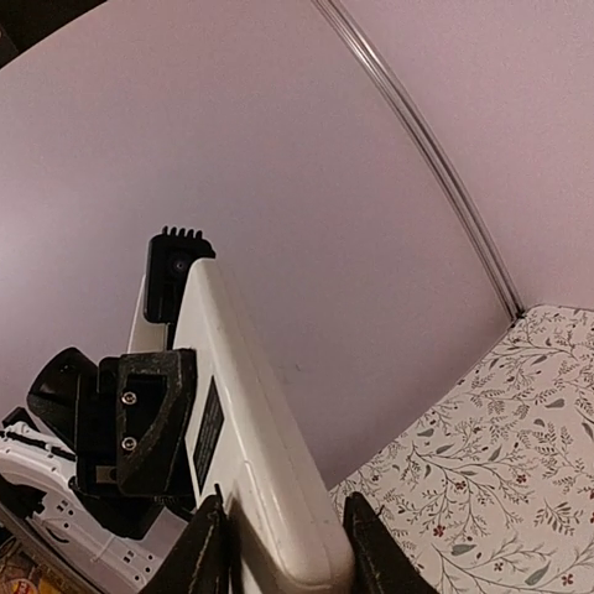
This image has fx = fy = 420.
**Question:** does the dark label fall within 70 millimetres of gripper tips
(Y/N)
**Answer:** Y

